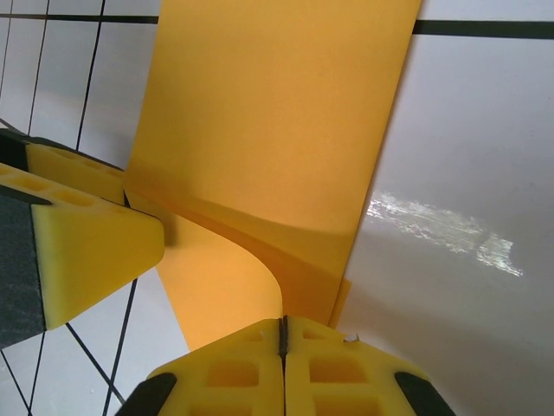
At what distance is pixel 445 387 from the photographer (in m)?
0.089

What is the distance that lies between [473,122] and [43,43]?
0.326m

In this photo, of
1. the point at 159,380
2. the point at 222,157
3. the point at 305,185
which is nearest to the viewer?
the point at 159,380

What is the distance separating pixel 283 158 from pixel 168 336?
105mm

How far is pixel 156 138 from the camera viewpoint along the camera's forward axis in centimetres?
16.0

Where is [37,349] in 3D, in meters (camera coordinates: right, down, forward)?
(-0.188, 0.108, 0.266)

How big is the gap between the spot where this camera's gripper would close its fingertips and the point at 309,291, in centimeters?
2.3

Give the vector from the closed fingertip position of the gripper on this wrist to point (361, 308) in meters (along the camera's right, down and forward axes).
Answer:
(0.024, -0.005, 0.011)

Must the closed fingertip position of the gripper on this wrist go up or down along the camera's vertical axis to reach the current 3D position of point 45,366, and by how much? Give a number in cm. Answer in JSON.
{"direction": "down", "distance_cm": 8.2}

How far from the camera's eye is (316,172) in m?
0.112

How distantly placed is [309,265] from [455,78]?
0.225 ft

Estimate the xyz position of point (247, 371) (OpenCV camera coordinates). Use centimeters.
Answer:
(-0.6, 3.3, 7.1)

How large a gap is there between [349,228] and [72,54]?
9.63 inches

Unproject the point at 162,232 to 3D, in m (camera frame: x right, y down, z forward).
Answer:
(-0.041, 0.008, 0.123)

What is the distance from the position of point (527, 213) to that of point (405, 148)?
0.034m

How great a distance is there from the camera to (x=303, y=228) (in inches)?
4.52

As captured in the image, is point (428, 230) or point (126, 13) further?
point (126, 13)

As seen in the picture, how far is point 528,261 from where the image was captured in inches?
3.12

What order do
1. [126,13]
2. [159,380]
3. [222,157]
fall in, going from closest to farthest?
[159,380], [222,157], [126,13]

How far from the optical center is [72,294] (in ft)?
0.312

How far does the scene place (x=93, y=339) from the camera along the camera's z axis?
0.687 ft

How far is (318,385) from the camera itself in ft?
0.196

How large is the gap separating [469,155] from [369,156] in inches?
1.06

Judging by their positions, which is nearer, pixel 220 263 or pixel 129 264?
pixel 129 264

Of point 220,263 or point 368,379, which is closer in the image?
point 368,379

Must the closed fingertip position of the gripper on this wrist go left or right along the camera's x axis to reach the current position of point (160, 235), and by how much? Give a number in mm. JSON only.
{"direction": "left", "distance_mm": 44}

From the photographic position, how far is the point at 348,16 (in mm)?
107
